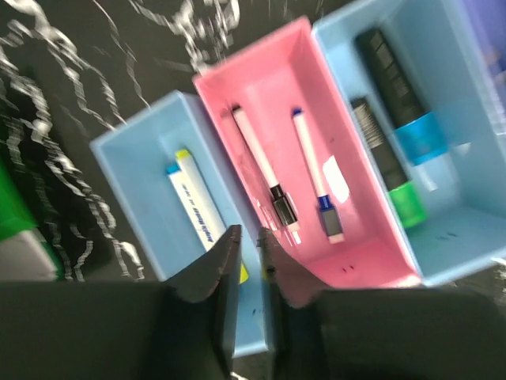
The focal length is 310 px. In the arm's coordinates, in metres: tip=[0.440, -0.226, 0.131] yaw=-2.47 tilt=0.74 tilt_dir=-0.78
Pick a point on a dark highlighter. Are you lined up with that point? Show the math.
Dark highlighter: pixel (408, 206)
Going straight down, the gripper lands at: (259, 213)
Error right in the image ≈ 0.112 m
Error up in the image ≈ -0.001 m
Image right, in the arm's axes = (cos(yaw), sin(yaw)) = (cos(-2.47), sin(-2.47)) = (-0.783, -0.622)
Image up, in the arm's axes = (-sin(yaw), cos(yaw)) = (0.622, -0.783)
Move = error right * image right + error up * image up = 0.112 * (-0.783, -0.622) + (-0.001) * (0.622, -0.783) = (-0.088, -0.069) m
Target = tip + move = (0.440, -0.226) + (-0.088, -0.069) = (0.352, -0.295) m
Length of the move = sqrt((-0.088)^2 + (-0.069)^2) = 0.112 m
Lined up (within 0.02 m)? 0.112 >= 0.02, so no
